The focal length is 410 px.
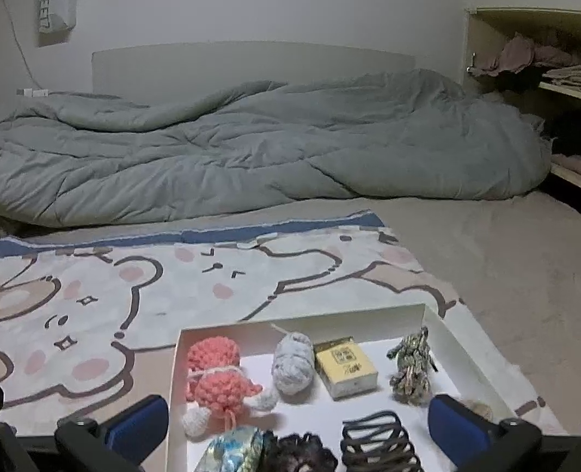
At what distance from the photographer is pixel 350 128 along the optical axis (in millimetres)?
1162

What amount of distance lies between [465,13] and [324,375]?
1.603 meters

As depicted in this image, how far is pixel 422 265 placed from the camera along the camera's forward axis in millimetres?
708

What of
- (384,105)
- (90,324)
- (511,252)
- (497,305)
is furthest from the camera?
(384,105)

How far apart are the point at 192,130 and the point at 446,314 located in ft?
2.909

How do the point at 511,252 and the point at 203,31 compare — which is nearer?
the point at 511,252

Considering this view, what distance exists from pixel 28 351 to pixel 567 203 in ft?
4.660

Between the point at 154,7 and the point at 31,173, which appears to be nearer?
the point at 31,173

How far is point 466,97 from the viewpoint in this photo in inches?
51.57

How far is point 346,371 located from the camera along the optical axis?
1.376ft

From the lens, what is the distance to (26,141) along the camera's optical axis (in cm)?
90.6

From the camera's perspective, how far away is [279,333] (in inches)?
18.91

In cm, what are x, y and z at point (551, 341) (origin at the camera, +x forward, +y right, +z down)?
(52.1, 40.8, 14.9)

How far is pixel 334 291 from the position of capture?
0.614 metres

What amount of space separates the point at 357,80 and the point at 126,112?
73.2cm

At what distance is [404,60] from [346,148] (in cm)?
68.3

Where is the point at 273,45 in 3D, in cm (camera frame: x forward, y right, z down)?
(132.1, -6.2, -67.7)

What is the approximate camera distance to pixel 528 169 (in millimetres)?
1075

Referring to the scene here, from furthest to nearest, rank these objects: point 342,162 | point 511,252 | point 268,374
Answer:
point 342,162 > point 511,252 > point 268,374

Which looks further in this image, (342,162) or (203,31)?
(203,31)

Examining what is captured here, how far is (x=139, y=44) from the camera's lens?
1.233 metres

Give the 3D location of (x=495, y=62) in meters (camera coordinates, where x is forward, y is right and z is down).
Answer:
(1.289, 0.752, -0.680)

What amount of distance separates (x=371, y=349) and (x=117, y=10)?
1.352 metres
